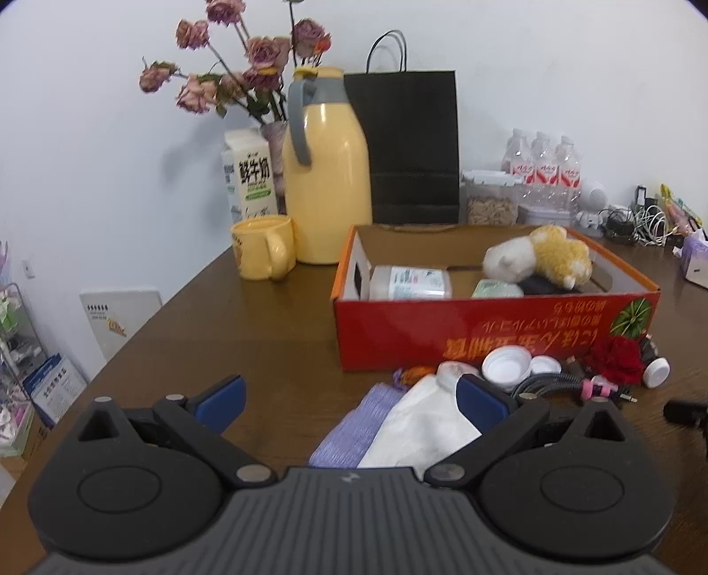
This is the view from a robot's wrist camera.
The red box near column 496, row 329 is how far from the camera?
247mm.
Between the red box near column 496, row 329 and the milk carton near column 250, row 176, what's the distance?
481mm.
Depth reading at the milk carton near column 250, row 176?
541mm.
Pixel column 241, row 266 — depth?
479mm.
Pixel column 387, row 387 vs pixel column 132, row 185, which is nearer the lens?
Pixel column 387, row 387.
Let me know the depth of pixel column 367, row 367.
274mm.
how far is it pixel column 281, row 447 to pixel column 477, row 274
356mm.
